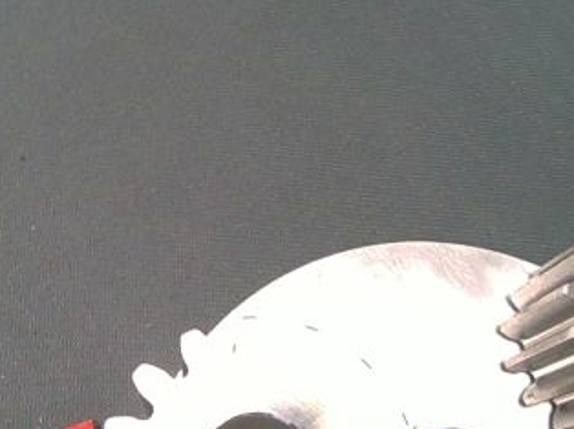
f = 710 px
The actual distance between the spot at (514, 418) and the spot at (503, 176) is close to 2.6 inches.
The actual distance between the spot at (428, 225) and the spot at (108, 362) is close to 3.3 inches.
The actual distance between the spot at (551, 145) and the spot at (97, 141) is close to 4.6 inches.
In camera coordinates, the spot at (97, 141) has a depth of 6.7 inches.
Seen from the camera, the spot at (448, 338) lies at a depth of 6.1 inches.
